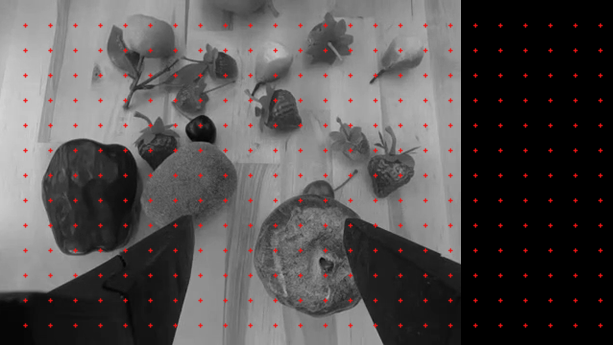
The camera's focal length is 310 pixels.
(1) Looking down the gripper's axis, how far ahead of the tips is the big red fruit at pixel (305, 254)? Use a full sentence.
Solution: Measured along the approach axis, the fingertips are short of the big red fruit at pixel (305, 254) by 2.4 in.
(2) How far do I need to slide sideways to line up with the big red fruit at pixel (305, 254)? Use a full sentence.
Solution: Laterally, the big red fruit at pixel (305, 254) lies away from the gripper tips by 1.1 in to the right.
